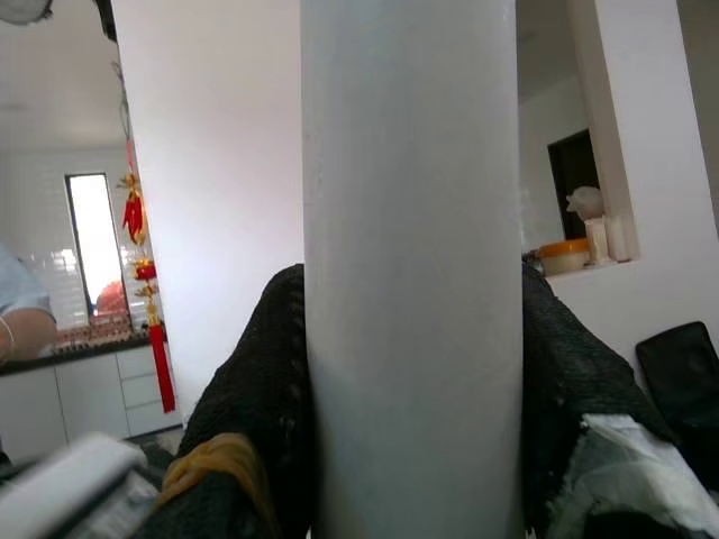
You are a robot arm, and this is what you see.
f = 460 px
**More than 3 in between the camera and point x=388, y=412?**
no

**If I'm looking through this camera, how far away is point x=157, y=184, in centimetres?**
95.0 cm

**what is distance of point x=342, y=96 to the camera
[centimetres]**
5.9 cm

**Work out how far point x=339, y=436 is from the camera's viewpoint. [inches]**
2.4 in

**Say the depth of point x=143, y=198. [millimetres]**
949 mm

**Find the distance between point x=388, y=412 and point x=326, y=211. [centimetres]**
2.7 cm

